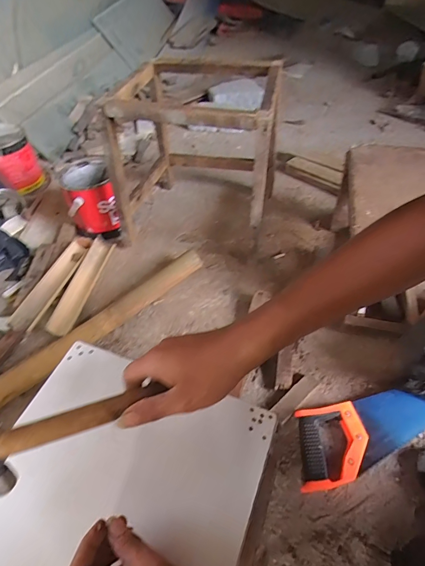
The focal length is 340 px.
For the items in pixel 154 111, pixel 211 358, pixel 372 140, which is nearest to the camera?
pixel 211 358

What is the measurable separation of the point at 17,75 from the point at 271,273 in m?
1.09

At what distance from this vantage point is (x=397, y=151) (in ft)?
2.26

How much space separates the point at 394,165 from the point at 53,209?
0.87 metres

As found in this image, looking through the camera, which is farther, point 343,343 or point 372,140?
point 372,140

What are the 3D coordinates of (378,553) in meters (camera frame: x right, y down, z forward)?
(0.232, 0.379, 0.476)

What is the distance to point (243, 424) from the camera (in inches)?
15.59

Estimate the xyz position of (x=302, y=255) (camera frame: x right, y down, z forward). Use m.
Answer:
(0.221, -0.066, 0.832)

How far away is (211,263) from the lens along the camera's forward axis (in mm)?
822

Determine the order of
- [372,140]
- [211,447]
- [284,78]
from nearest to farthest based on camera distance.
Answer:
[211,447]
[372,140]
[284,78]

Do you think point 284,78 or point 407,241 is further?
point 284,78

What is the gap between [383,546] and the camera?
0.48 metres

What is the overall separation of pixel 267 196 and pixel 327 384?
523mm

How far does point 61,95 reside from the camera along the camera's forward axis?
49.59 inches

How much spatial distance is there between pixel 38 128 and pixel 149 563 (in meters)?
1.18

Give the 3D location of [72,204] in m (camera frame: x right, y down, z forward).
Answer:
(-0.333, -0.188, 0.811)

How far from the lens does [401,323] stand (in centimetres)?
65.0

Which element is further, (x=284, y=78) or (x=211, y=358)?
(x=284, y=78)

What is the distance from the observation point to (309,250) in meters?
0.84

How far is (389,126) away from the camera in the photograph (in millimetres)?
1212

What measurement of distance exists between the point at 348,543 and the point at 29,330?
667 mm

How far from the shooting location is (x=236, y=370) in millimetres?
295

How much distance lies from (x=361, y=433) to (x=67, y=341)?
1.805 ft
